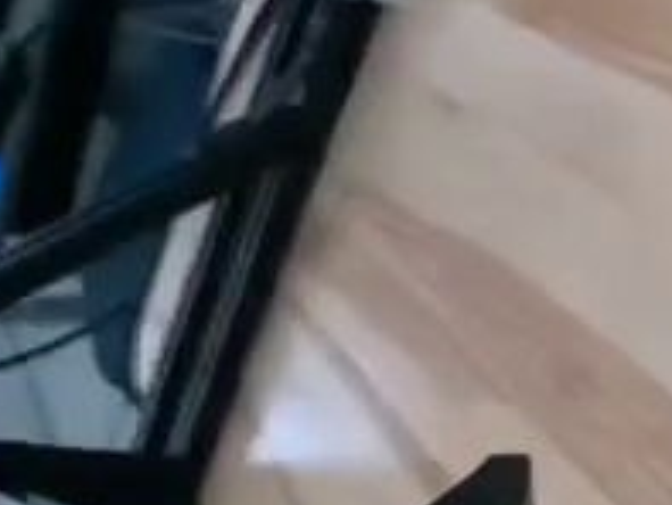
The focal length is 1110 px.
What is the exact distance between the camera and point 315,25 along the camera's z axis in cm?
60.7

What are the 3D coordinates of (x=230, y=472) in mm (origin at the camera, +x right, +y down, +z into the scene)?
(-55, 124, 644)

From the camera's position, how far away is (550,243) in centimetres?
43.3

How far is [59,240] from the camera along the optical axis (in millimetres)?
586

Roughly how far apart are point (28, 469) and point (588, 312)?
0.356 metres

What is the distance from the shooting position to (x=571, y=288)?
417 millimetres

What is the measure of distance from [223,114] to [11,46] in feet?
0.882

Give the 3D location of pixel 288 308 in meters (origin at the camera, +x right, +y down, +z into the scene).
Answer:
(-0.022, 0.031, 0.625)

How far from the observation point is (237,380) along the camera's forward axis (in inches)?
25.88

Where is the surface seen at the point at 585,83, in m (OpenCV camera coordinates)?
(0.099, -0.067, 0.434)

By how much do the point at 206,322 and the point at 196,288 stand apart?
0.024 meters

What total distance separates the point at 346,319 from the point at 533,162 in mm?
152

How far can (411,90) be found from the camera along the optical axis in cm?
55.2

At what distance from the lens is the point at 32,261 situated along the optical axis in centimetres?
58.3

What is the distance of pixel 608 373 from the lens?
388mm

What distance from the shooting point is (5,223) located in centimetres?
95.0
